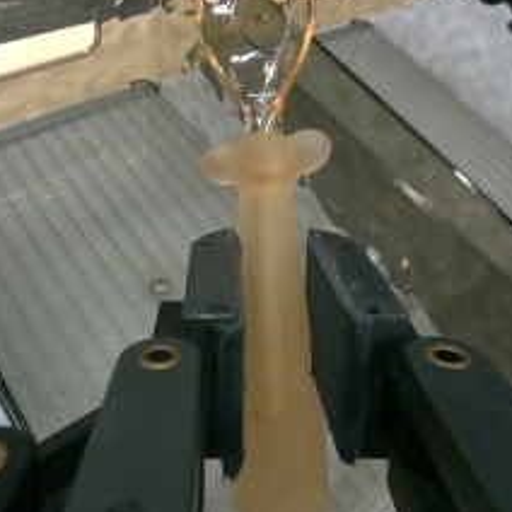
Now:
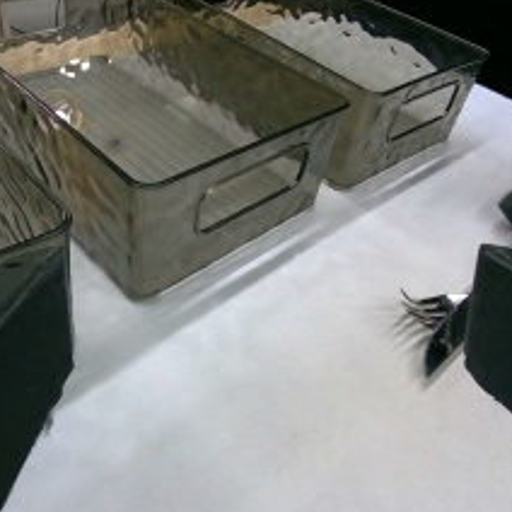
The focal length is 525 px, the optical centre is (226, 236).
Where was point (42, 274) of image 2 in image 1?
on the gripper
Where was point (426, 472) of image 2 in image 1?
out of view
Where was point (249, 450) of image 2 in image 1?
out of view
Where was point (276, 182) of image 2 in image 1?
hidden
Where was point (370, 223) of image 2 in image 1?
out of view
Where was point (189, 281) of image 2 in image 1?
out of view
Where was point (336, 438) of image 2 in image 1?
out of view
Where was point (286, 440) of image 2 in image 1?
out of view
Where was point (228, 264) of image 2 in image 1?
out of view
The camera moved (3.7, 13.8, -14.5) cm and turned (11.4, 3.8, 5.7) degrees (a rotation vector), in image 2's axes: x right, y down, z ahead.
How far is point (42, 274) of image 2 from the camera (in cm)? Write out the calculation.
In image 1: it moves with the camera, so can't triangulate
Estimated depth ≈ 8.6 cm
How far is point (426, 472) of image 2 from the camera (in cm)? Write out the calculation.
In image 1: out of view, so can't triangulate
Estimated depth ≈ 22.2 cm
